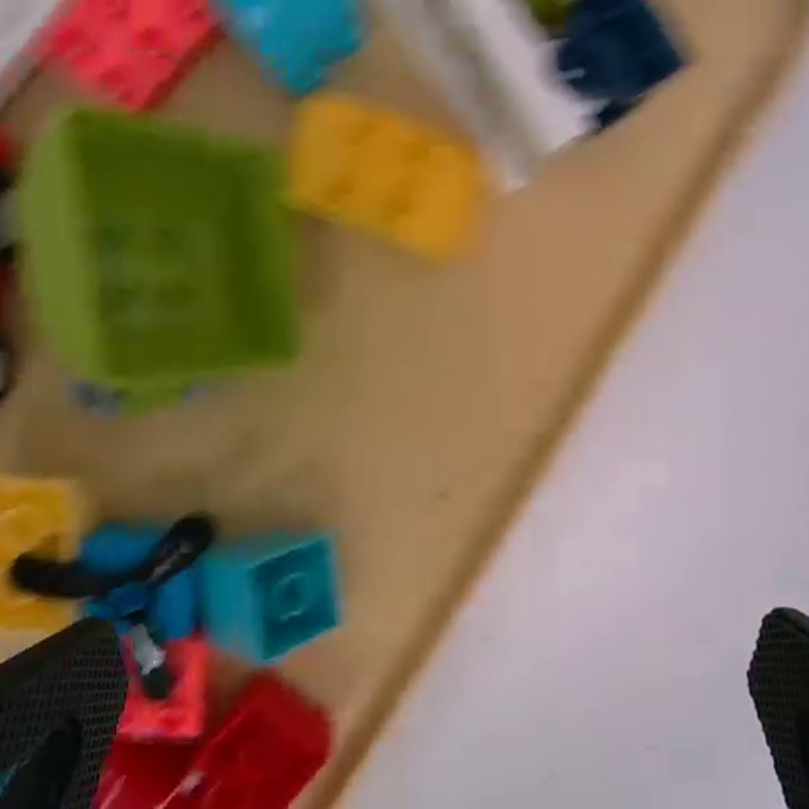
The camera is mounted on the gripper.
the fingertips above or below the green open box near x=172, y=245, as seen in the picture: below
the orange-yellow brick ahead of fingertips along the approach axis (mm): 131
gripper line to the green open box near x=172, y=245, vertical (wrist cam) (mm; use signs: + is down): -36
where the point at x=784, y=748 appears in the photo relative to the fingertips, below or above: below
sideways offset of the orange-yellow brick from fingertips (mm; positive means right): -15
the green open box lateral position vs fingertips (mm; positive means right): -71
